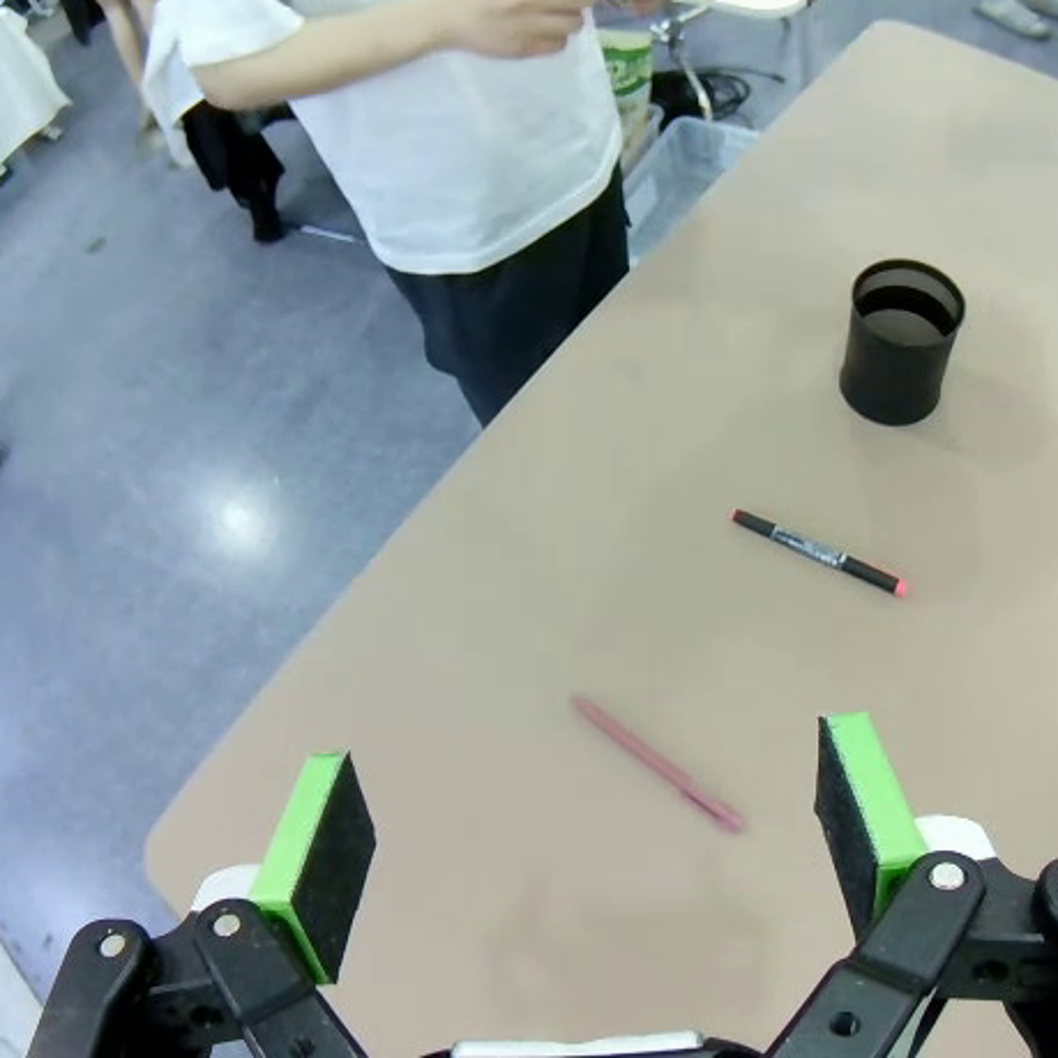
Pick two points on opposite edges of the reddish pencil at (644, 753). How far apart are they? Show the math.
True size ~ 14.3 cm
Edges: (572, 697), (741, 830)
Size in the image = sqrt((741 - 572)**2 + (830 - 697)**2) = 215 px
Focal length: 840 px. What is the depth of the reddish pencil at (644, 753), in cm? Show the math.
Depth = focal length * true size / size in the image = 840 * 14.3 / 215 = 55.9 cm
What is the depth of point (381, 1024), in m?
0.473
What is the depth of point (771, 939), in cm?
46.4
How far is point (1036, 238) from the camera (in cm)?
67.4
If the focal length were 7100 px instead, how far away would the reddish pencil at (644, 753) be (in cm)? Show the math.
Depth = focal length * true size / size in the image = 7100 * 14.3 / 215 = 472.2 cm
